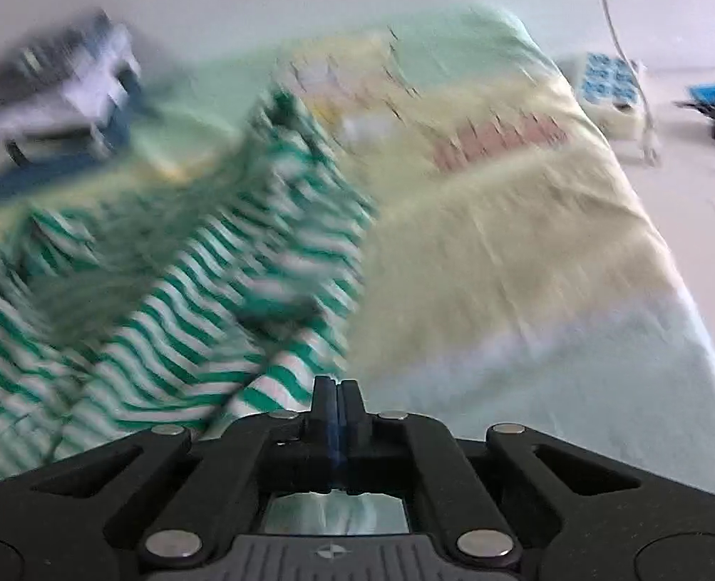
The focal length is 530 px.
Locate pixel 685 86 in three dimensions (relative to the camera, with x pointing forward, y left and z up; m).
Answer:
(0.612, -0.471, 0.282)

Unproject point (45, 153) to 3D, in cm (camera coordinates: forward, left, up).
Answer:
(54.6, 37.5, 16.2)

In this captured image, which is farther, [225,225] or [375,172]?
[375,172]

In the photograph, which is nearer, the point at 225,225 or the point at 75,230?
the point at 225,225

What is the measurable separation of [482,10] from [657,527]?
0.662m

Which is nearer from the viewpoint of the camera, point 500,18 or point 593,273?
point 593,273

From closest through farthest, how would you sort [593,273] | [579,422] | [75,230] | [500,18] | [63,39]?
[579,422]
[593,273]
[75,230]
[63,39]
[500,18]

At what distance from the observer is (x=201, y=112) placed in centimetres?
57.4

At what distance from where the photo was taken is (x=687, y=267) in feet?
1.433

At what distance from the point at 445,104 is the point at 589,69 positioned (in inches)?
11.40

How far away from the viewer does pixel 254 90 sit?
1.901ft

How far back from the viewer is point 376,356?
32.0cm

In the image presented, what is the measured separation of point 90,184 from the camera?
0.537m

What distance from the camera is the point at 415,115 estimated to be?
0.473 metres

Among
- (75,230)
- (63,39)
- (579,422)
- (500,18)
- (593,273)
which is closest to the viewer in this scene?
(579,422)

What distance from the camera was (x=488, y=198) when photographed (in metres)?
0.383

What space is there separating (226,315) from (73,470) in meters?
0.245

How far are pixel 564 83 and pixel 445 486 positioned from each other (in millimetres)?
478

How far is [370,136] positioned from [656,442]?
346 mm

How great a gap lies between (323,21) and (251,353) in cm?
50.9

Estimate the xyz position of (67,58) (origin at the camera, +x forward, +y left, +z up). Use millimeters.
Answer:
(479, 316, 251)

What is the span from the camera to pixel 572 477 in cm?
7.9

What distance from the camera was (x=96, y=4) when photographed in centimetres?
58.0
